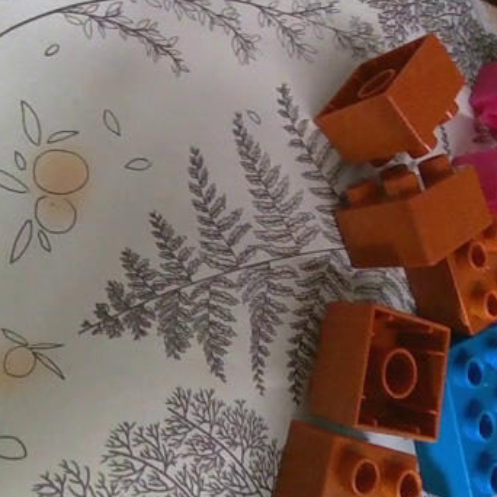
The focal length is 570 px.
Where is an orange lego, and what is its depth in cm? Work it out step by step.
Pixel: (394, 224)
Edge pixels: (343, 241), (482, 190)
Size in the image = √((482 − 343)² + (241 − 190)²) = 148 px
Physical size ≈ 4.3 cm
Depth = focal length × physical size / size in the image = 570 × 4.3 / 148 = 16.6 cm
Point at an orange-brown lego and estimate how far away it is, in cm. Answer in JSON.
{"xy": [342, 487], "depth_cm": 14.0}
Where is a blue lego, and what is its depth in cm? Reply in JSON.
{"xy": [481, 451], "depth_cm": 17.0}
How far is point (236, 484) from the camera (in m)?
0.146
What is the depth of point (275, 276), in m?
0.162
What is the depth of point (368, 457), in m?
0.145
